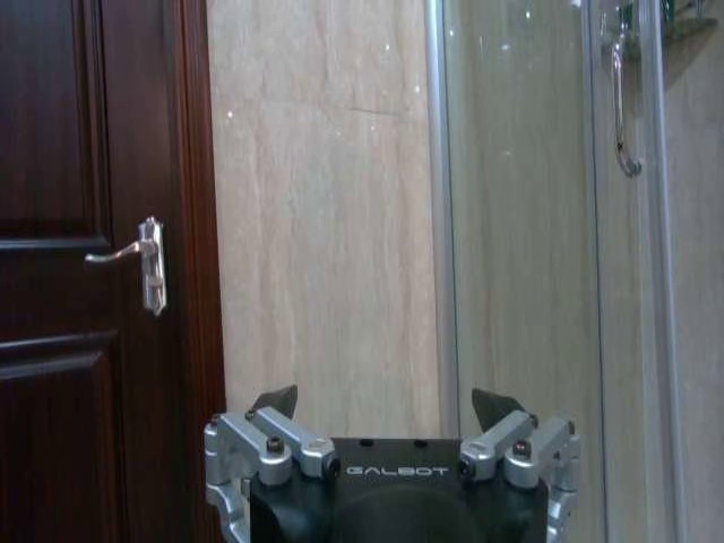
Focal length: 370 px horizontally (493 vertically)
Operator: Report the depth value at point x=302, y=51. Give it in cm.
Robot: approximately 77.2 centimetres
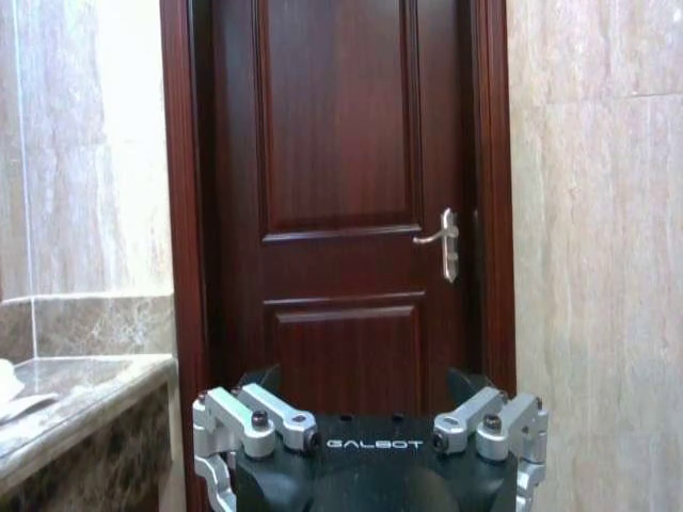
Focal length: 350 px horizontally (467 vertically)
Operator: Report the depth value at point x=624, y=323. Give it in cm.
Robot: approximately 80.2 centimetres
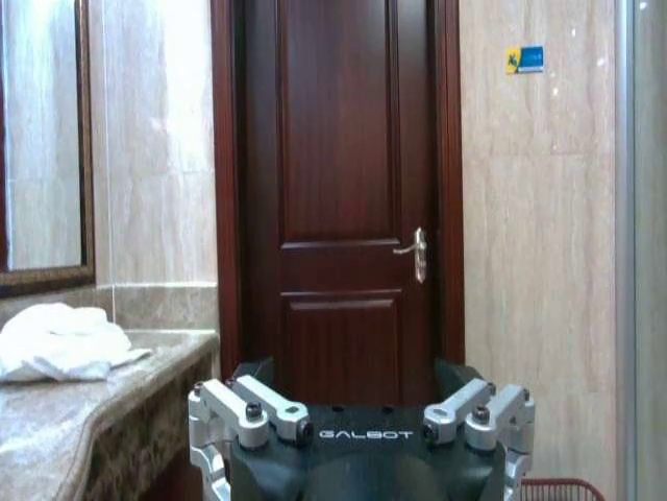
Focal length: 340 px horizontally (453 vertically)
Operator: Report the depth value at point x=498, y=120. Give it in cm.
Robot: approximately 110.8 centimetres
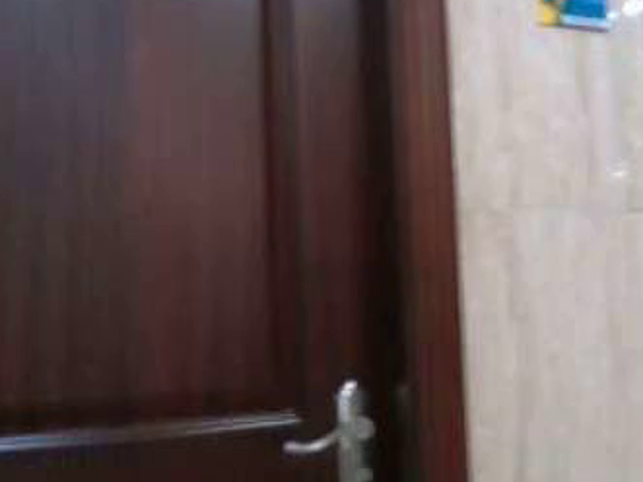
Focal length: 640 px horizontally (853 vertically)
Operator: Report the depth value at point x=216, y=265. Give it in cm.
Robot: approximately 85.0 centimetres
